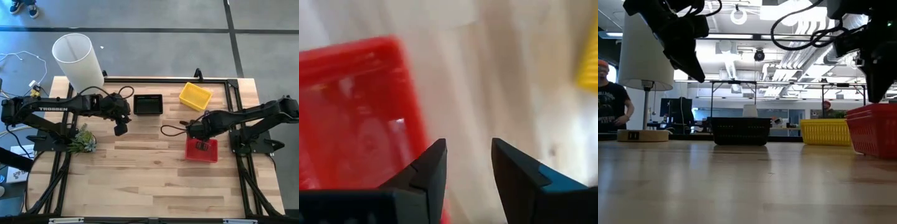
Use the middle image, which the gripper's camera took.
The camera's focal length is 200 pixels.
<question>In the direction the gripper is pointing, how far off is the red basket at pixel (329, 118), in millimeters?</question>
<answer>Looks like 69 mm.</answer>
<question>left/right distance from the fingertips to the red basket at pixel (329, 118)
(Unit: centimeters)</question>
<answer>Roughly 11.8 cm left.</answer>
